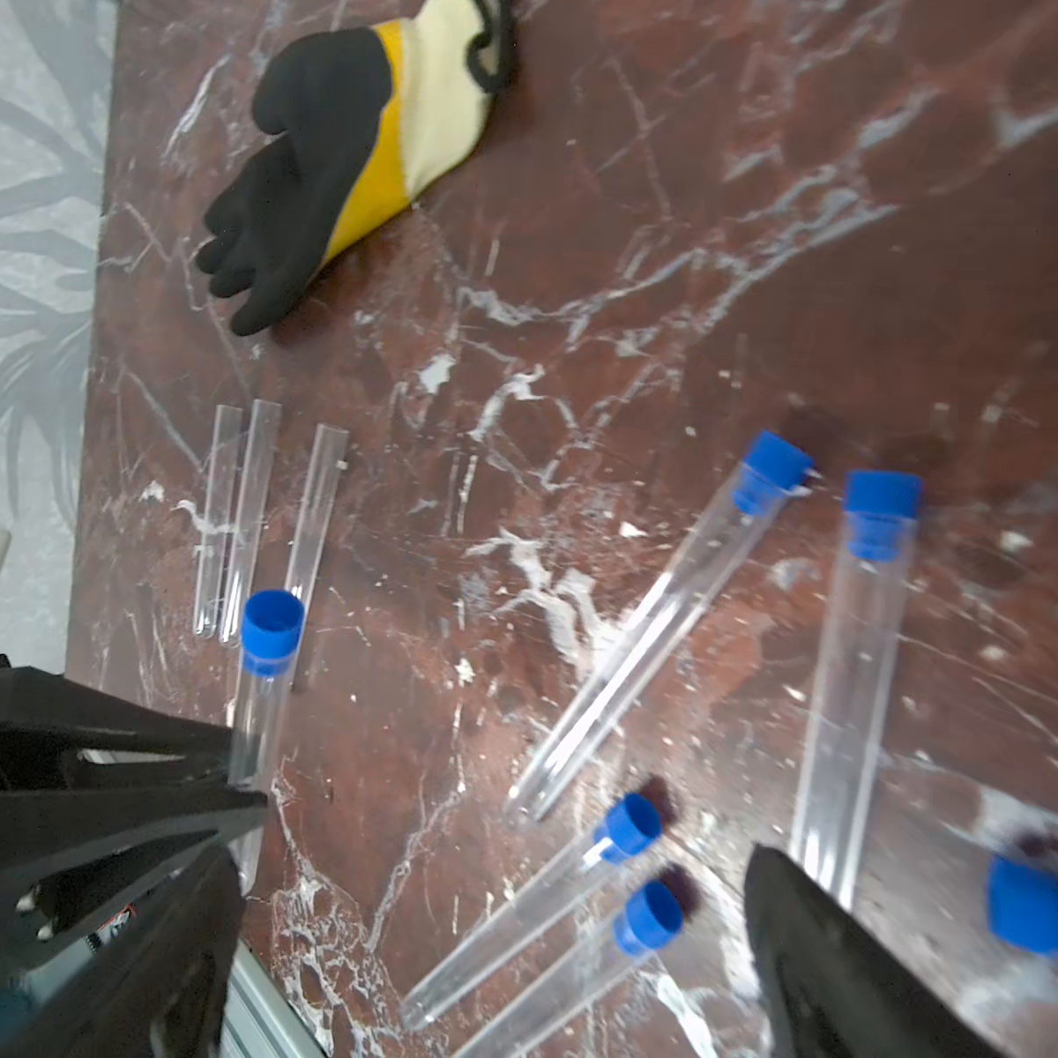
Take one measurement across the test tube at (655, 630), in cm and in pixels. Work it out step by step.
True span ~ 16.2 cm
Endpoints: (516, 825), (789, 444)
Span in the image = sqrt((789 - 516)**2 + (825 - 444)**2) = 469 px
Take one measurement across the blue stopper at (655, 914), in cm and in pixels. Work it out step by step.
True span ~ 2.3 cm
Endpoints: (620, 946), (675, 897)
Span in the image = sqrt((675 - 620)**2 + (946 - 897)**2) = 74 px
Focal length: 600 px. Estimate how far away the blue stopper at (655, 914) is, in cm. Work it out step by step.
Distance from the camera = focal length * true span / span in the image = 600 * 2.3 / 74 = 18.6 cm
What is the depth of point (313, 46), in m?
0.299
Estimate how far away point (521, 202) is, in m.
0.240
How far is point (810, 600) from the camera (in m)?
0.166
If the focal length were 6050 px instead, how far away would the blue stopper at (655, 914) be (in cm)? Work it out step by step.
Distance from the camera = focal length * true span / span in the image = 6050 * 2.3 / 74 = 188.0 cm
